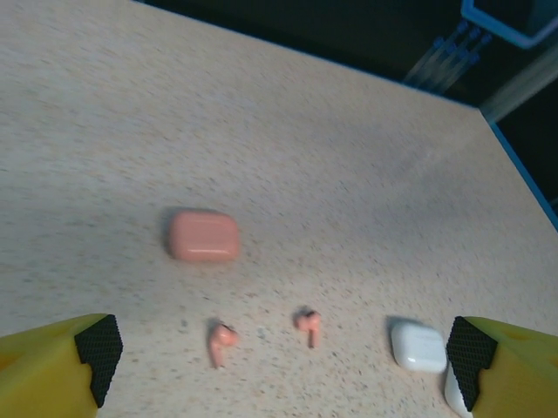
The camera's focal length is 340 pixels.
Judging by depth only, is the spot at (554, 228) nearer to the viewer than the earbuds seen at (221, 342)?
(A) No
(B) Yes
A
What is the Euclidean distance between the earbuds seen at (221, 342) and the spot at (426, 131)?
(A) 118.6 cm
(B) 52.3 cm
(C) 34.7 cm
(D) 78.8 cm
B
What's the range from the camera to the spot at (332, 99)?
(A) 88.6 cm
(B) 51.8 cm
B
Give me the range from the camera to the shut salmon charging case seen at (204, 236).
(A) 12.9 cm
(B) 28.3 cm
B
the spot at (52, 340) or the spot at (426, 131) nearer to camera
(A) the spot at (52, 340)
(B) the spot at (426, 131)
A
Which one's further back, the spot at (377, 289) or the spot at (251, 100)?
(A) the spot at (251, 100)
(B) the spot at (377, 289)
A
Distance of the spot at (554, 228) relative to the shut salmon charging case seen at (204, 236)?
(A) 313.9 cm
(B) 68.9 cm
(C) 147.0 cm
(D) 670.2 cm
B
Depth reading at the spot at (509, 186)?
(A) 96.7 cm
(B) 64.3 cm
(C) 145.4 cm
B
